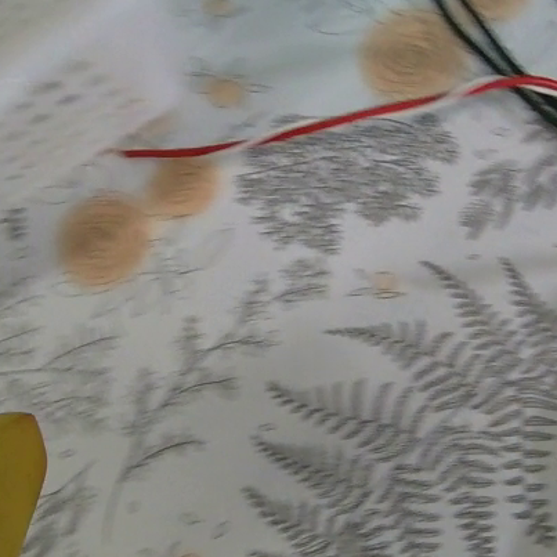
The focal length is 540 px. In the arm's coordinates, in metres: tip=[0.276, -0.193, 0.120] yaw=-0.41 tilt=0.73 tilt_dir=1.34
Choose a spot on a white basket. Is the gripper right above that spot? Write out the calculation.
White basket: at (13, 43)
Where the gripper would land: (352, 409)
Offset right in the picture ≈ -0.148 m
Offset up in the picture ≈ 0.162 m
Picture right, in the arm's axes = (cos(yaw), sin(yaw)) = (cos(-0.41), sin(-0.41)) = (0.917, -0.399)
Picture up, in the arm's axes = (-sin(yaw), cos(yaw)) = (0.399, 0.917)
Move = offset right × picture right + offset up × picture up = -0.148 × (0.917, -0.399) + 0.162 × (0.399, 0.917) = (-0.071, 0.208) m
Target = tip + move = (0.276, -0.193) + (-0.071, 0.208) = (0.205, 0.015) m
Distance to move = √((-0.071)² + 0.208²) = 0.220 m
Lined up (within 0.02 m)? 0.220 ≥ 0.02, so no
